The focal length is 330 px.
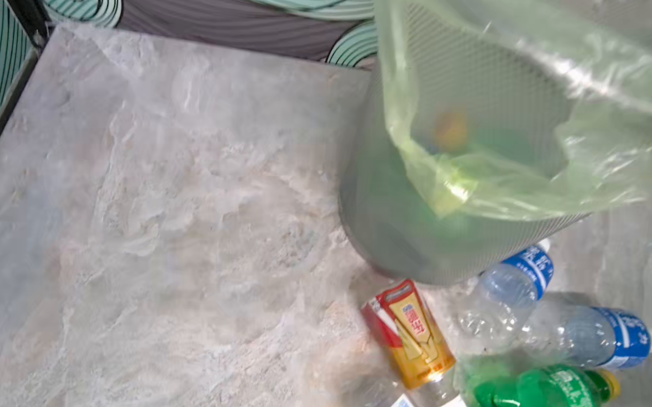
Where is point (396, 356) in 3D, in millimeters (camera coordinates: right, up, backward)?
(70, -143, -317)

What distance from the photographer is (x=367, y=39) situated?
591mm

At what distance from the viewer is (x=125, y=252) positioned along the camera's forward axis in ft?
1.164

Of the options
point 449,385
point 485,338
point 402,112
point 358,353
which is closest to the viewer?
point 402,112

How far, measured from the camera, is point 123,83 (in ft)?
1.559

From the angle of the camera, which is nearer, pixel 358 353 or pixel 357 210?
pixel 358 353

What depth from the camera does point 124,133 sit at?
0.433 meters

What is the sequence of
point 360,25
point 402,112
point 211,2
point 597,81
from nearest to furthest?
point 597,81, point 402,112, point 211,2, point 360,25

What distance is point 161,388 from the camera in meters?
0.294

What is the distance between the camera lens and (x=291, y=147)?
1.563 ft

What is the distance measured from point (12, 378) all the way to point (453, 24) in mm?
425

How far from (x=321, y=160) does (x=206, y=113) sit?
173mm

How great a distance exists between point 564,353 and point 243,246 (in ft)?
1.217

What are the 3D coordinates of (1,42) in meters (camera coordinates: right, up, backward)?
(-0.446, 0.205, -0.471)

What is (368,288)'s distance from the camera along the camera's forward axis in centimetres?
39.0

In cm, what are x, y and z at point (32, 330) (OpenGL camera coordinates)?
(-28.1, -11.4, -29.8)

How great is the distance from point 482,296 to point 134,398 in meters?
0.381

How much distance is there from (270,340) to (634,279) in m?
0.525

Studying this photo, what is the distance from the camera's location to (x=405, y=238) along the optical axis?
0.334 meters

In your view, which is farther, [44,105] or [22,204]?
[44,105]

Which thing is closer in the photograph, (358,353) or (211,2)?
(358,353)

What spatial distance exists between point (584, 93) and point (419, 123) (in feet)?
0.313

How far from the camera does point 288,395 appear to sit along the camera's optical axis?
31.3 centimetres
